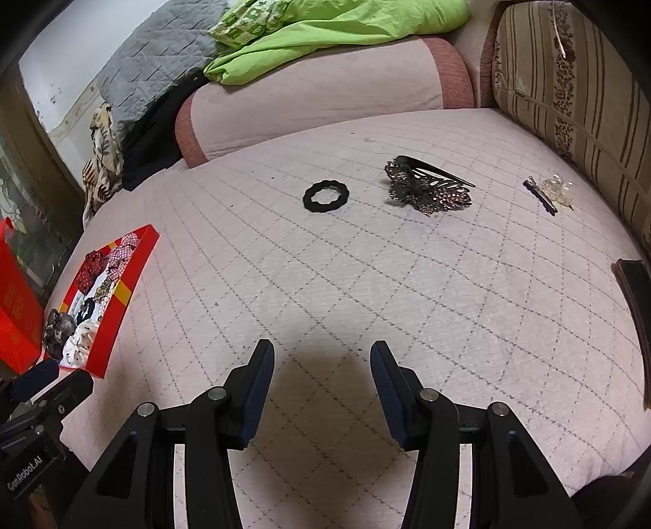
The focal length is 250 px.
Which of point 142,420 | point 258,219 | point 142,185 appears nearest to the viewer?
point 142,420

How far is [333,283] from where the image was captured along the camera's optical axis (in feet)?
0.699

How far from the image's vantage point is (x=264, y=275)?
0.241 meters

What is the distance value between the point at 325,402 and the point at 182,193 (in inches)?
19.44

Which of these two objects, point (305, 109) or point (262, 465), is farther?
point (305, 109)

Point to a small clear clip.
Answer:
[549,194]

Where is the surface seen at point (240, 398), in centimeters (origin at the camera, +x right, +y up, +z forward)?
(-2.8, -4.0, 7.6)

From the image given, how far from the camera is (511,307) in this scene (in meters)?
0.147

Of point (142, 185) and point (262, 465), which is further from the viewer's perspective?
point (142, 185)

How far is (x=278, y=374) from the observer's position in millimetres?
174

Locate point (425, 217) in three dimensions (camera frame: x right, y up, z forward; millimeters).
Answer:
(104, 63, 229)

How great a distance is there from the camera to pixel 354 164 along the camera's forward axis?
0.322 meters

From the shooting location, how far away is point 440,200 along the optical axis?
220mm

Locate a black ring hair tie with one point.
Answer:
(325, 196)

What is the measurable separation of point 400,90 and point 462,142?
0.246 meters

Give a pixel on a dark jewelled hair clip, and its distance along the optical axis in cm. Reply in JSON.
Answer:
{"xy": [427, 194], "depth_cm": 21.8}

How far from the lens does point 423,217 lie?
230 mm

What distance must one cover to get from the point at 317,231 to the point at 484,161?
0.257 m

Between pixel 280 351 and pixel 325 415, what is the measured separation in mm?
61

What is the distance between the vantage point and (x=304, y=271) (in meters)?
0.230
